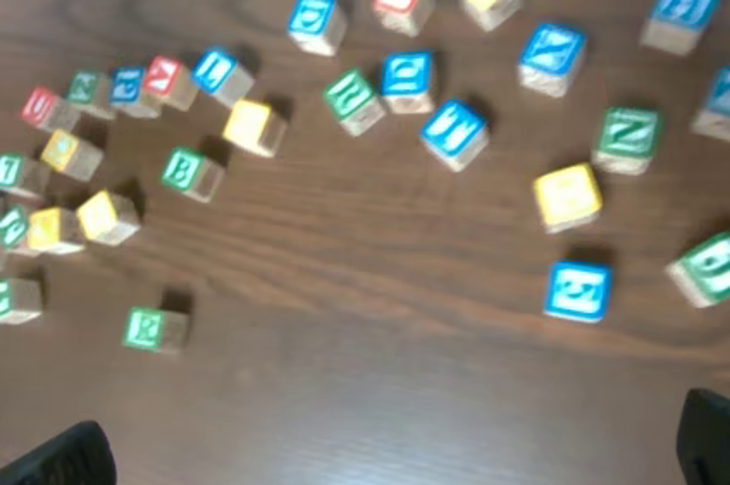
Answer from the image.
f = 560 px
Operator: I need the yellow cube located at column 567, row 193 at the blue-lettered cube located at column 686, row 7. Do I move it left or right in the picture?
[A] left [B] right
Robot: [B]
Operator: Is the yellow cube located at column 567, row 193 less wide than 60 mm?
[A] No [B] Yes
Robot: [B]
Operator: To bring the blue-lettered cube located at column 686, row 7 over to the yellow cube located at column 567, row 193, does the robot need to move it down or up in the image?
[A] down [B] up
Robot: [A]
